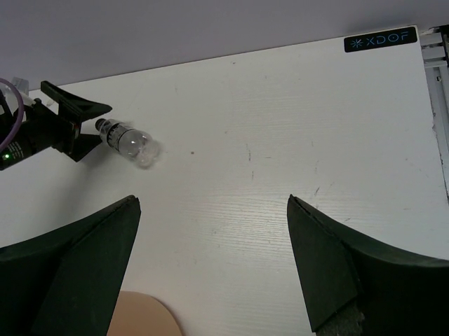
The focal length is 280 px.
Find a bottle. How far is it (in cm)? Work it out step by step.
Pixel: (135, 143)
Opposite edges: (118, 151), (133, 128)
Size in pixels = sqrt((133 - 118)^2 + (151 - 128)^2) = 27 px
True size ≈ 5.6 cm
Distance from the camera = focal length * true size / size in pixels = 280 * 5.6 / 27 = 58.1 cm
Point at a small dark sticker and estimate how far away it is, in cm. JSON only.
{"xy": [404, 35], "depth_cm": 45.8}
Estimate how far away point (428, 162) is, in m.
0.383
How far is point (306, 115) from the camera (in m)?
0.468
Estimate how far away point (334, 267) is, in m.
0.090
